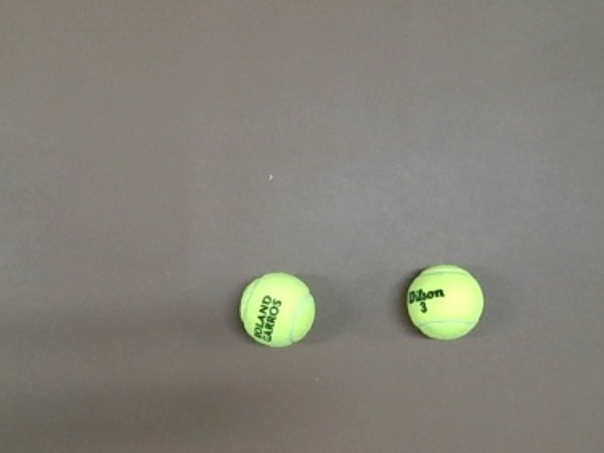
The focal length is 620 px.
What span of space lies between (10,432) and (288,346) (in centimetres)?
29.2

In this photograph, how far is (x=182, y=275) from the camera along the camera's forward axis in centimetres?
60.2

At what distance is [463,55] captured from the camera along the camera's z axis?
612mm

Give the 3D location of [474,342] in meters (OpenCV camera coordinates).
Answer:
(0.166, 0.113, 0.598)

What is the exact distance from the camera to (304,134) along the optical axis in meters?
0.61

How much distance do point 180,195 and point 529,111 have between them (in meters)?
0.34

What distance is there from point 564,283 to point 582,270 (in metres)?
0.02

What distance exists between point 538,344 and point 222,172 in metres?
0.35

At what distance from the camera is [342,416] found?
59.5cm

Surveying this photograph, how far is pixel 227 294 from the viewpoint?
601 mm

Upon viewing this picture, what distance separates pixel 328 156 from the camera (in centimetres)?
60.8

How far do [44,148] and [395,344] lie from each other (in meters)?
0.39

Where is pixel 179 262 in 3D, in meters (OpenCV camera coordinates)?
(-0.120, 0.036, 0.603)

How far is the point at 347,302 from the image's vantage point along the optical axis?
1.970 feet

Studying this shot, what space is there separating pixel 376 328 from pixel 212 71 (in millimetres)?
295

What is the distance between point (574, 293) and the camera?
600 millimetres

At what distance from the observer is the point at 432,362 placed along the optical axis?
0.60m

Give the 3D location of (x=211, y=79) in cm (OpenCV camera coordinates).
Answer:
(-8.8, -14.2, 61.1)
